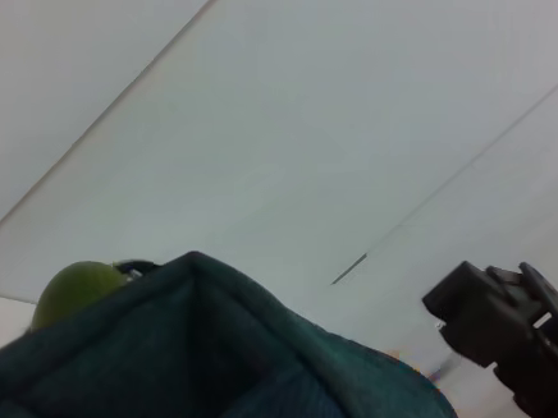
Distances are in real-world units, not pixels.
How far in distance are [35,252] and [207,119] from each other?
0.444 feet

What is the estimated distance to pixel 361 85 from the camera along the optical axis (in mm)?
523

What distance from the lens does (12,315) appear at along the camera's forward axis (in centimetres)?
48.7

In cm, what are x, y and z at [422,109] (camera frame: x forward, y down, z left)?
(59.0, -7.4, -10.6)

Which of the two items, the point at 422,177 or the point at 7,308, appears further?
the point at 422,177

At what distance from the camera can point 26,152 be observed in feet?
1.338

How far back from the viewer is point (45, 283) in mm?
503

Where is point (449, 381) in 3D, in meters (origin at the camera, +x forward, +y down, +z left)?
(1.240, 0.271, -0.266)

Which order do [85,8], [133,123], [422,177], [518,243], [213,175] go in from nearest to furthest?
[85,8]
[133,123]
[213,175]
[422,177]
[518,243]

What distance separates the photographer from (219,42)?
0.424 metres

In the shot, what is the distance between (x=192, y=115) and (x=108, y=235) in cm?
10.5

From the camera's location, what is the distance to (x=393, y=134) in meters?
0.595

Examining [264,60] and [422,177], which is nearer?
[264,60]

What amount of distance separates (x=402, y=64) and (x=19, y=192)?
0.866ft

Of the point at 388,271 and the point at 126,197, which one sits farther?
the point at 388,271

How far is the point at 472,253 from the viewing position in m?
0.882

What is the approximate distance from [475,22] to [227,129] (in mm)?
188

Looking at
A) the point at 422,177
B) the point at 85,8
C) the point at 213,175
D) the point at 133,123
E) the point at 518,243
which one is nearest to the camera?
the point at 85,8

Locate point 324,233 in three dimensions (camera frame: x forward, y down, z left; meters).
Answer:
(0.659, 0.021, -0.038)

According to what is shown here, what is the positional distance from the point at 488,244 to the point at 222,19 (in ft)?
1.832

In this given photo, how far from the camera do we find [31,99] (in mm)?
383

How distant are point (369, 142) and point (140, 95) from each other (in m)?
0.217

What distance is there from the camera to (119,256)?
526mm
